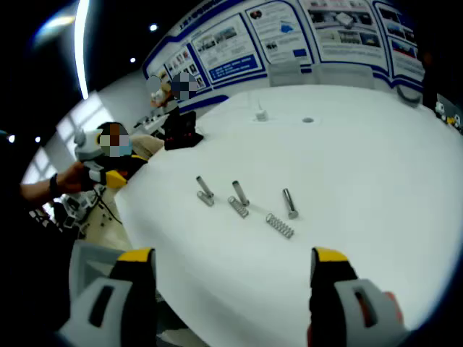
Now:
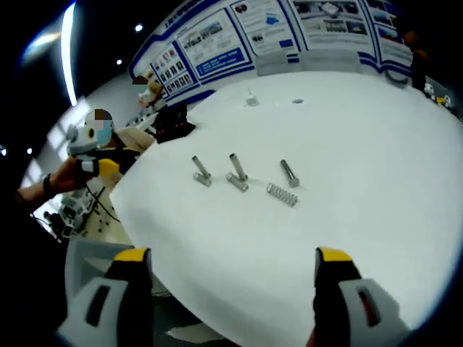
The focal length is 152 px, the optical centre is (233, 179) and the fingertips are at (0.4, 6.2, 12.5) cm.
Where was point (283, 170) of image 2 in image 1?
[284, 200]
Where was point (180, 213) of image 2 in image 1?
[182, 230]
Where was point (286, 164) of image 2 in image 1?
[287, 194]
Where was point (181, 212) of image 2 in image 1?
[184, 229]
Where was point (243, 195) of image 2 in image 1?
[243, 221]
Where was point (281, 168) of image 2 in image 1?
[282, 197]
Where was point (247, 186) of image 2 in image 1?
[247, 212]
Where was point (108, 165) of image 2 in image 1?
[115, 178]
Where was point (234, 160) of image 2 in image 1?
[237, 187]
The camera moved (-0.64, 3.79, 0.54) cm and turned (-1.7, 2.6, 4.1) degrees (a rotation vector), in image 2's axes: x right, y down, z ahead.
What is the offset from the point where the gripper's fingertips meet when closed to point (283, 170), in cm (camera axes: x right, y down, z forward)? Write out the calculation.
Match in image 1: (284, 200)
Lens distortion: small
With the camera's turn undone = (284, 200) rotated by (1.7, -2.6, -4.1) degrees = (277, 192)
Parallax in y = 192 - 170 = 22 px
Pixels from centre = 192 - 179 = 13 px
Depth = (focal length * move down - pixels from centre * move ahead) / parallax = (152 * 3.79 - 13 * 0.54) / 22 = (576.08 - 7.02) / 22 = 569.06 / 22 = 25.9 cm
Right of the camera: about 8.7 cm
Down from the camera: about -1.5 cm
From the fingertips = (right, down, depth) - fingertips = (8.7, -1.5, 25.9) - (0.4, 6.2, 12.5) = (8.3, -7.7, 13.4) cm
Between the fingers? no
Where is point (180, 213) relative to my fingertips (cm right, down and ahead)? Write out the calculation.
Match in image 1: (182, 230)
Lens distortion: too large to triangulate
Depth: about 28.7 cm
Right of the camera: about -10.7 cm
Down from the camera: about 7.0 cm
From the fingertips = (right, down, depth) - fingertips = (-10.7, 7.0, 28.7) - (0.4, 6.2, 12.5) = (-11.1, 0.8, 16.2) cm
Between the fingers? no
